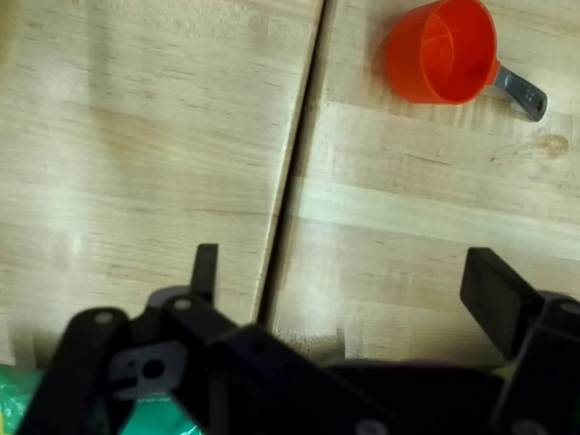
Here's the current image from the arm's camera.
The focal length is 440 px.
- Depth estimate for the red measuring cup at x=443, y=54, please. Report lengths in cm. A rough figure will do. Format: JSON
- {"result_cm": 31}
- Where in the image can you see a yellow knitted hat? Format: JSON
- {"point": null}
- How far does the camera sit from point x=331, y=17, in cm? A rough figure will do. Format: JSON
- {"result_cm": 29}
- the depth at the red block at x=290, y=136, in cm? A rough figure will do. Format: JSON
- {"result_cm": null}
